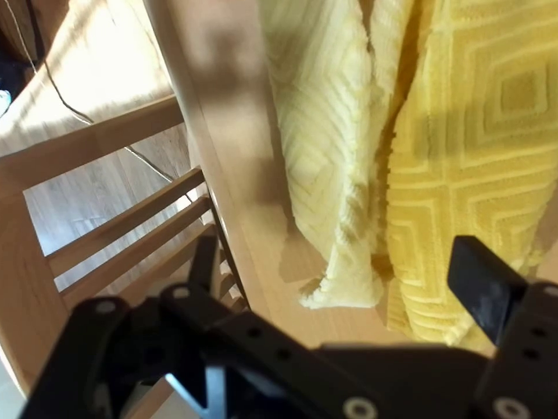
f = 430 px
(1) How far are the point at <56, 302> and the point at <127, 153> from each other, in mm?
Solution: 1026 millimetres
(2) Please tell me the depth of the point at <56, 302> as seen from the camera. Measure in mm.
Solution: 431 millimetres
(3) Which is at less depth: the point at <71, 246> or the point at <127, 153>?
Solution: The point at <71, 246>
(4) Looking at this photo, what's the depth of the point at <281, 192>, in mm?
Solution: 338 millimetres
